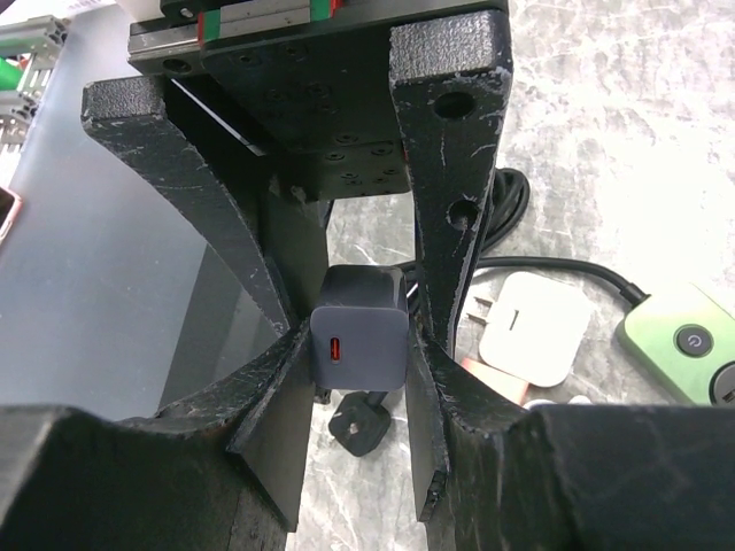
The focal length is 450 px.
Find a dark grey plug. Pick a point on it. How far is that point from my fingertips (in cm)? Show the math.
Where the fingertips would meet: at (359, 329), depth ~ 14.9 cm
Dark grey plug: at (361, 312), depth ~ 12.7 cm
Ahead = object depth - fingertip depth = 12.7 - 14.9 = -2.2 cm
Right of the fingertips ~ 0.1 cm
Down from the fingertips ~ -0.7 cm
Distance = sqrt(ahead**2 + right**2 + down**2) = sqrt((-2.2)**2 + 0.1**2 + (-0.7)**2) = 2.3 cm
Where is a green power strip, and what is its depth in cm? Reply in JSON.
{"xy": [680, 332], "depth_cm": 23.8}
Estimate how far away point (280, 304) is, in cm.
14.0
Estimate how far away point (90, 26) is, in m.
0.62
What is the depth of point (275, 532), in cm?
9.4
